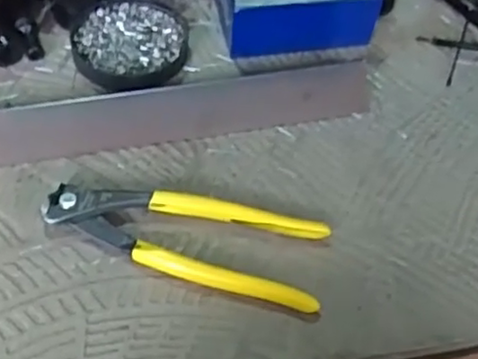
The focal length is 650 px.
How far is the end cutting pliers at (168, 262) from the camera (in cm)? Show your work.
Opposite edges: (41, 208), (320, 307)
Physical size across the line of sight: about 17.2 cm
Apparent size = sqrt((320 - 41)^2 + (307 - 208)^2) = 296 px
Distance from the camera = focal length * physical size / apparent size = 650 * 17.2 / 296 = 37.8 cm
